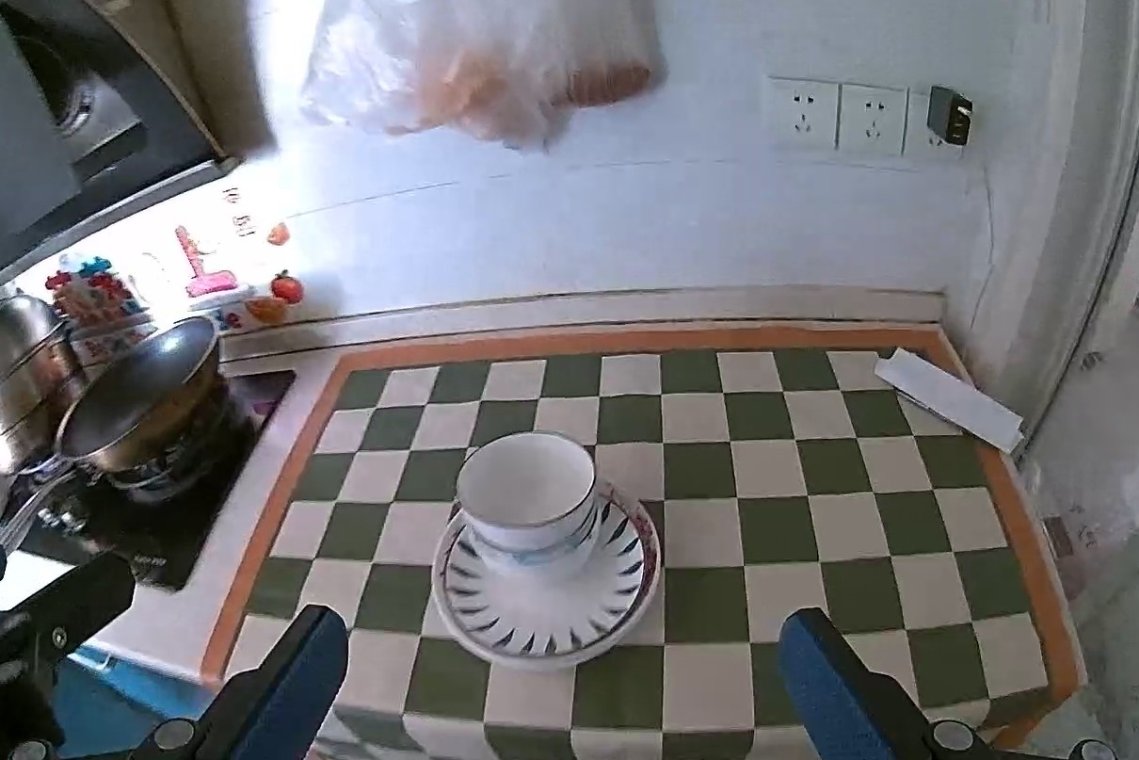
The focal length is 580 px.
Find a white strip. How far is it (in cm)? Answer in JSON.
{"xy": [933, 388], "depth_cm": 60.9}
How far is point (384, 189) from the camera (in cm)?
68.8
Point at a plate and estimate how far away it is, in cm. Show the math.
Position in the image: (546, 618)
Edge pixels: (438, 608), (661, 558)
Size in pixels = sqrt((661 - 438)**2 + (608 - 558)**2) = 229 px
Physical size ~ 19.8 cm
Distance from the camera = focal length * physical size / size in pixels = 580 * 19.8 / 229 = 50.1 cm
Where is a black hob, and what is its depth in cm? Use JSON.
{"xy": [91, 516], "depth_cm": 69.2}
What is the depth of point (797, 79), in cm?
52.3
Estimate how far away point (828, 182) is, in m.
0.61
